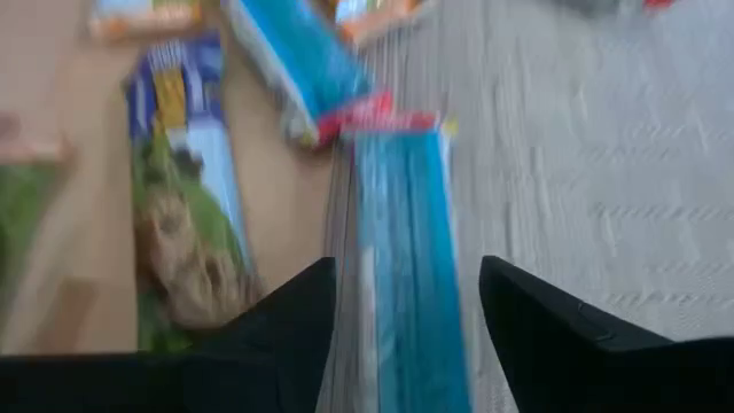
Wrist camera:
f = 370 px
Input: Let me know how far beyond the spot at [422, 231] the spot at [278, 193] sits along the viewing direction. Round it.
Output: 1 in.
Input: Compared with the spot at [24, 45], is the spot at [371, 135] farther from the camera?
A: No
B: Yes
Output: A
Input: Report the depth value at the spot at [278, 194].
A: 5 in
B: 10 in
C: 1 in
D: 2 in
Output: A
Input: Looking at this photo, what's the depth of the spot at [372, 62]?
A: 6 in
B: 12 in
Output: A
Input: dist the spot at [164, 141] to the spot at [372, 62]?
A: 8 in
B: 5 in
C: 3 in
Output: C
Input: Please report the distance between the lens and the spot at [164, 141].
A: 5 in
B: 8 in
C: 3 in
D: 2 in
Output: A
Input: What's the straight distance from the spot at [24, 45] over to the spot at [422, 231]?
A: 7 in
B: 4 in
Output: A
